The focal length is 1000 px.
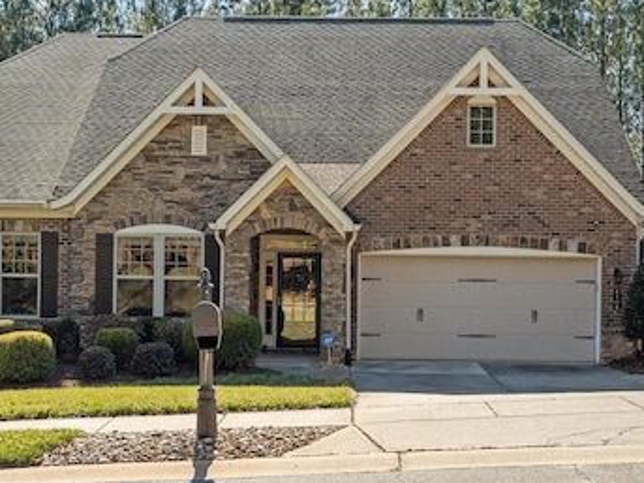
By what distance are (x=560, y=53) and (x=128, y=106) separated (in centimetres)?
1108

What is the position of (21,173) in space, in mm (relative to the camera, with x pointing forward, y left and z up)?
(21757, 6572, 1480)

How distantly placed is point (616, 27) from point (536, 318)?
30.1 metres

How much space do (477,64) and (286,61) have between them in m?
6.98

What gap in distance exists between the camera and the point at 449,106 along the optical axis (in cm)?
2005

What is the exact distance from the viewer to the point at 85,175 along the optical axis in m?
21.0

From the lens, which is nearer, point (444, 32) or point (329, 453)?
point (329, 453)

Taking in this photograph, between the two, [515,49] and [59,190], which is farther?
[515,49]

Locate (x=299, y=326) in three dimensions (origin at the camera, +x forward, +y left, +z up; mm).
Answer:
(20870, 472, -1758)

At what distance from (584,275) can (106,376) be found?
31.4ft

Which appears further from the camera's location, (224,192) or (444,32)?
(444,32)

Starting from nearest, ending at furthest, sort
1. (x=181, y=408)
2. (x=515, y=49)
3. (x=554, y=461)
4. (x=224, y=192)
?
(x=554, y=461)
(x=181, y=408)
(x=224, y=192)
(x=515, y=49)

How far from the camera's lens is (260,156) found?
2029 cm

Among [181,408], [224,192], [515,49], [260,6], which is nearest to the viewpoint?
[181,408]

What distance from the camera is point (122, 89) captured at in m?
24.1

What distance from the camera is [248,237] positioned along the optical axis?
19052mm

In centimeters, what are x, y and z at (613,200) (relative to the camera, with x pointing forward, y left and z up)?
(1986, -573, 82)

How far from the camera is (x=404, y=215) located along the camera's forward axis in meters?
20.0

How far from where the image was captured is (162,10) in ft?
169

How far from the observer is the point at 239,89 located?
24166mm

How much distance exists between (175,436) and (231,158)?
405 inches

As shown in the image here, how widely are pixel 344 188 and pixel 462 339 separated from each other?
383 centimetres

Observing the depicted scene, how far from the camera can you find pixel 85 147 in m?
22.2
